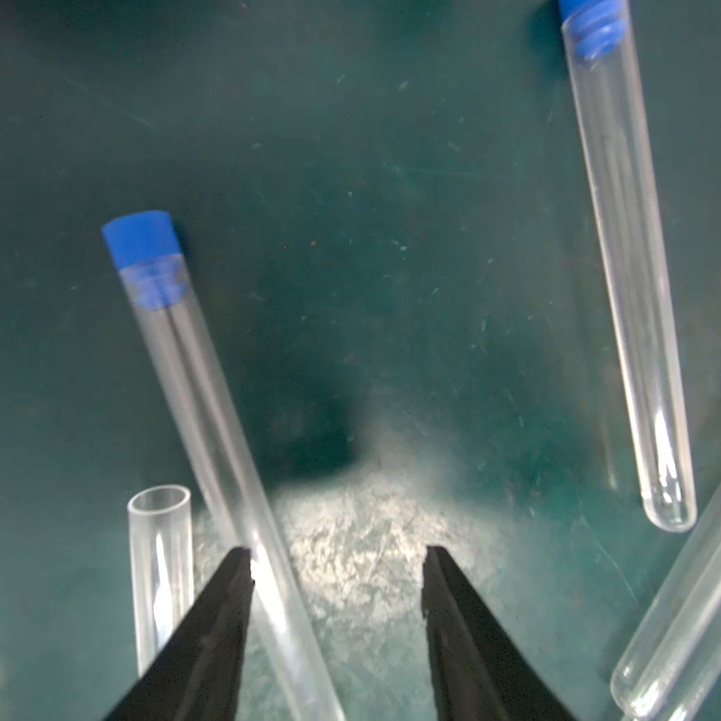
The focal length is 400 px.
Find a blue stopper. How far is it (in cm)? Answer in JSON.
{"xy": [140, 236], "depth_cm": 10.3}
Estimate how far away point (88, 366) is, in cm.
10.6
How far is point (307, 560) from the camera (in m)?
0.120
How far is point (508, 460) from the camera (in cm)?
12.6
